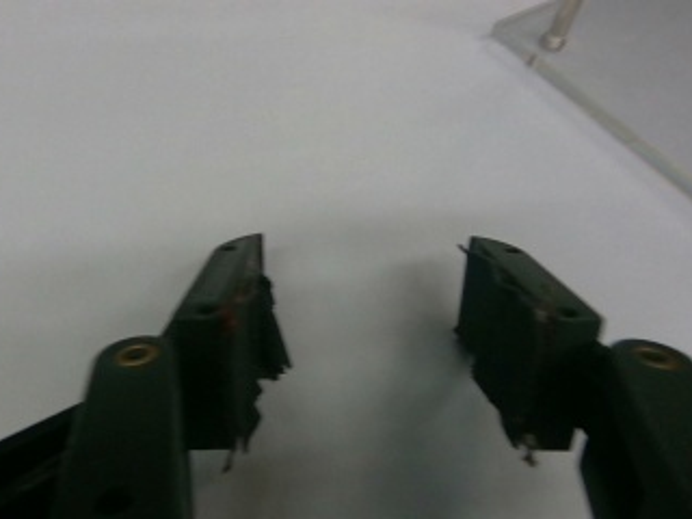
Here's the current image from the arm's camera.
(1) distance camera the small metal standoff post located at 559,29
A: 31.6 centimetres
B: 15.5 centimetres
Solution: B
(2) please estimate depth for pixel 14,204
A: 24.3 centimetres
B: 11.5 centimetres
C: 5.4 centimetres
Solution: B
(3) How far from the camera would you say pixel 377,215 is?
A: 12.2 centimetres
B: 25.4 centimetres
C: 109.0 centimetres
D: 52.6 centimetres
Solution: A
